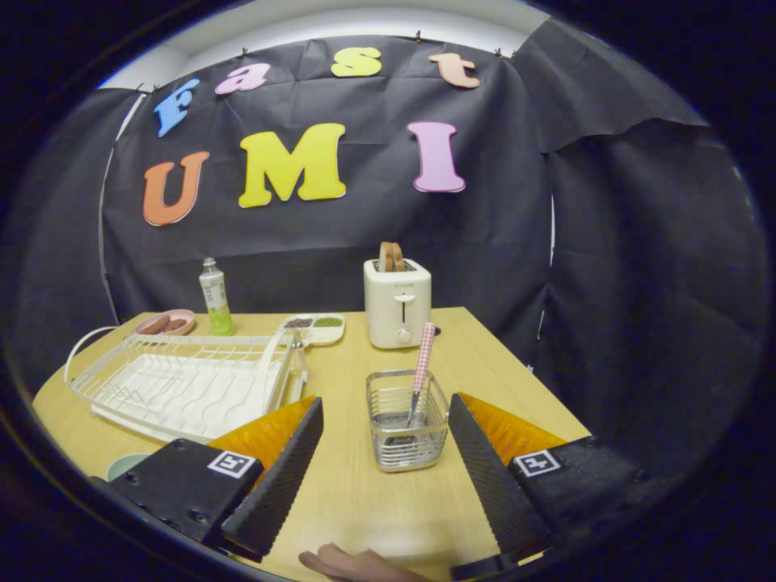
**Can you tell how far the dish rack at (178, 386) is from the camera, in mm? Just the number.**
289

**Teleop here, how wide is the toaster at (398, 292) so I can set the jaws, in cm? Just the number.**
11.9

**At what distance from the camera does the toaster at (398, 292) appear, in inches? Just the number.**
17.9

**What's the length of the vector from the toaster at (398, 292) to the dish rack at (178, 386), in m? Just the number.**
0.431

